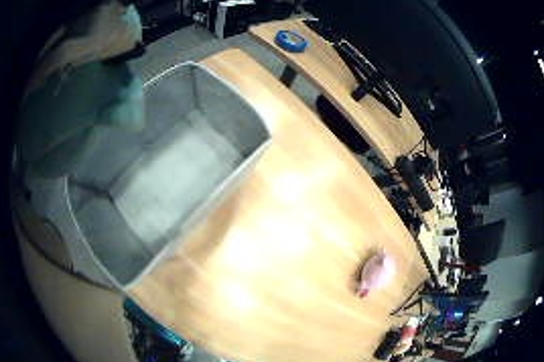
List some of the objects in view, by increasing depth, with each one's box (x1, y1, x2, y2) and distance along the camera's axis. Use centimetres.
- pink object: [357, 250, 396, 297], 35.9 cm
- blue tape roll: [274, 31, 309, 53], 41.6 cm
- black metal stand: [333, 41, 402, 118], 41.7 cm

